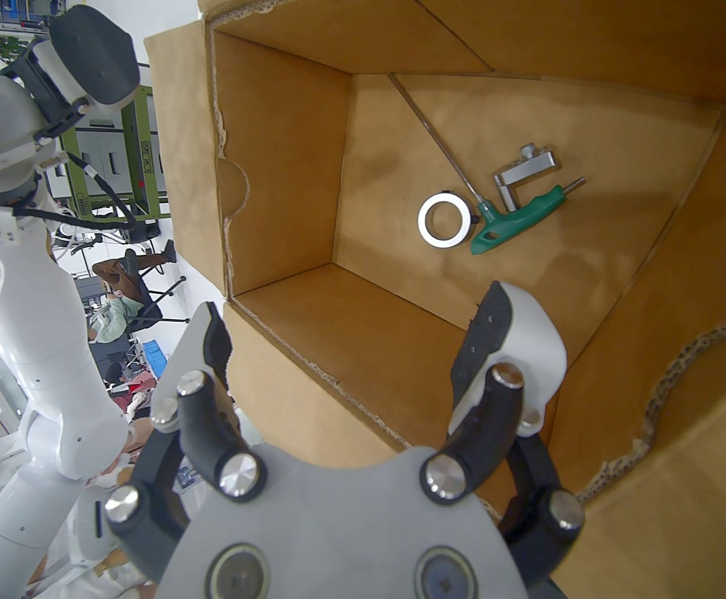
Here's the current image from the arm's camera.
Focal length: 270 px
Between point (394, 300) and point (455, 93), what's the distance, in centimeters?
My estimate is 21.0cm.

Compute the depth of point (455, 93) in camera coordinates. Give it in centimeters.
Approximately 21.8cm.

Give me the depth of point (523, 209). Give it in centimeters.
Depth: 20.5cm.

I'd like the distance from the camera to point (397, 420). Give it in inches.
Close to 7.3in.

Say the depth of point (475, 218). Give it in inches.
Looks like 9.3in.

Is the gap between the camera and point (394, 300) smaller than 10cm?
no

